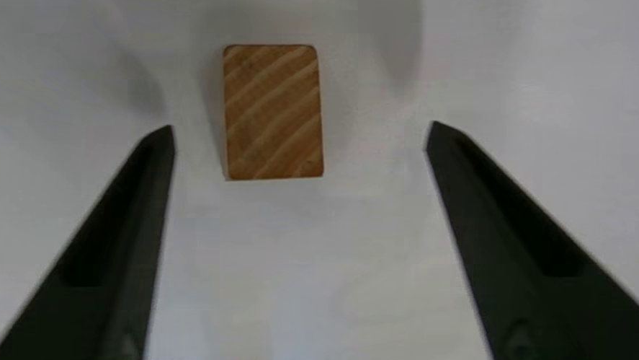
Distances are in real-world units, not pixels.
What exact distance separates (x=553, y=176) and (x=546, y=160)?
0.011 m

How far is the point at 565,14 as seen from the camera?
0.441 ft

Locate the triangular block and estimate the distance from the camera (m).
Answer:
[273,111], 0.121 m

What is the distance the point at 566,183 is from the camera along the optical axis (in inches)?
7.49

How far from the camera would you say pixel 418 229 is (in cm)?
19.3

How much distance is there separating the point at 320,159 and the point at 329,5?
0.040 m

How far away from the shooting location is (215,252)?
0.584ft

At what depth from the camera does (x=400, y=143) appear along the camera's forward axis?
15.6 cm

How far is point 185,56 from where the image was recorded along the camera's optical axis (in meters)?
0.118

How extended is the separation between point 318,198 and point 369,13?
2.74 inches

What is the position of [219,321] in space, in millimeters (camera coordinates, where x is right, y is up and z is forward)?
(-47, -65, 214)

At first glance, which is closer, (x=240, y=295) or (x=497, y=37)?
(x=497, y=37)

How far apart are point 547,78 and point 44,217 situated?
16.8 centimetres

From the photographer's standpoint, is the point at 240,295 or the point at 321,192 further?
the point at 240,295

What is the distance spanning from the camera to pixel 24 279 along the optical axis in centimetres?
16.7

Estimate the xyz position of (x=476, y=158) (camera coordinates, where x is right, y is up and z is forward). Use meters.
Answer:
(0.035, 0.005, 0.110)

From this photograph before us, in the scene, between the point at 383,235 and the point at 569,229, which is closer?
the point at 383,235

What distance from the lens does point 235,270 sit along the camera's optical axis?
18.9 centimetres
